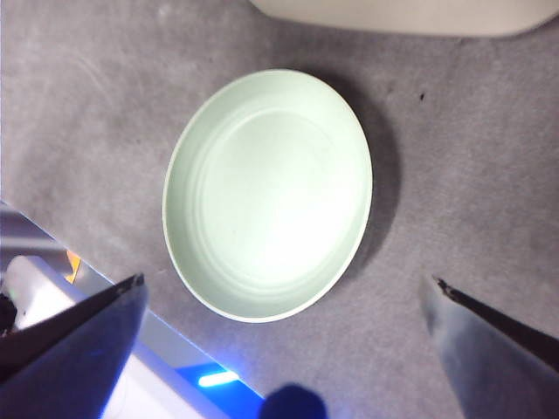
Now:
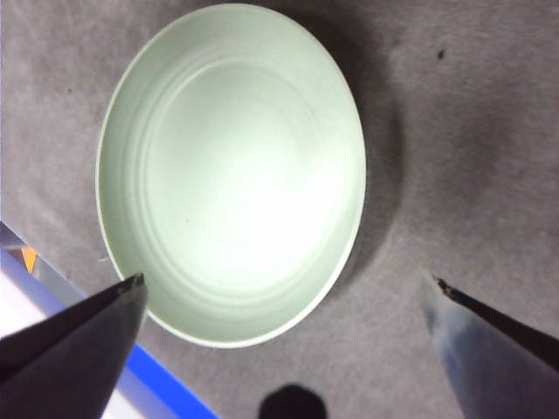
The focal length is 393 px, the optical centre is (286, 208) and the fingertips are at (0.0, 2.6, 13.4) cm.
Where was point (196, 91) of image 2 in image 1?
[242, 134]
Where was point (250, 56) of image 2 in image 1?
[284, 106]
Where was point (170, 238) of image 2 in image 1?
[220, 247]
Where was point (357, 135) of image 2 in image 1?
[365, 154]
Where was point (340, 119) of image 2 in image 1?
[352, 143]
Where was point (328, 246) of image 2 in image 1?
[347, 236]
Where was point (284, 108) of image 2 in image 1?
[309, 141]
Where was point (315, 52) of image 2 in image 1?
[333, 98]
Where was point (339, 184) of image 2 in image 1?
[352, 191]
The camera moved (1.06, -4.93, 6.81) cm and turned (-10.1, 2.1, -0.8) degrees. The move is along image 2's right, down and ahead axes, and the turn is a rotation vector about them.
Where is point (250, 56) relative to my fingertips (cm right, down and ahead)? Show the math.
In image 1: (284, 106)
Lens distortion: small
Corrected for the turn = (284, 106) rotated by (10.1, -2.1, 0.8) degrees = (271, 27)
Shift in y = 27 - 56 = -29 px
Pixels from centre = 27 - 208 = -181 px
Depth = (focal length · move down - pixels from centre · move ahead) / shift = (393 · (-4.93) - (-181) · 6.81) / (-29) = (-1937.49 - (-1232.61)) / (-29) = -704.88 / (-29) = 24.3 cm
Right of the camera = (x - centre x) · depth / focal length = (250 - 286) · 24.3 / 393 = -2.2 cm
Down from the camera = (y - centre y) · depth / focal length = (56 - 208) · 24.3 / 393 = -9.4 cm
Offset = (right, down, depth) - fingertips = (-2.2, -9.4, 24.3) - (0.0, 2.6, 13.4) = (-2.2, -12.0, 10.9) cm
Between the fingers? no
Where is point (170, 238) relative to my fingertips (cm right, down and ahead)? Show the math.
In image 1: (220, 247)
Lens distortion: small
Corrected for the turn = (220, 247) rotated by (10.1, -2.1, 0.8) degrees = (205, 177)
Shift in y = 177 - 238 = -61 px
Pixels from centre = 177 - 208 = -31 px
Depth = (focal length · move down - pixels from centre · move ahead) / shift = (393 · (-4.93) - (-31) · 6.81) / (-61) = (-1937.49 - (-211.11)) / (-61) = -1726.38 / (-61) = 28.3 cm
Right of the camera = (x - centre x) · depth / focal length = (170 - 286) · 28.3 / 393 = -8.4 cm
Down from the camera = (y - centre y) · depth / focal length = (238 - 208) · 28.3 / 393 = 2.2 cm
Offset = (right, down, depth) - fingertips = (-8.4, 2.2, 28.3) - (0.0, 2.6, 13.4) = (-8.4, -0.4, 14.9) cm
Between the fingers? no
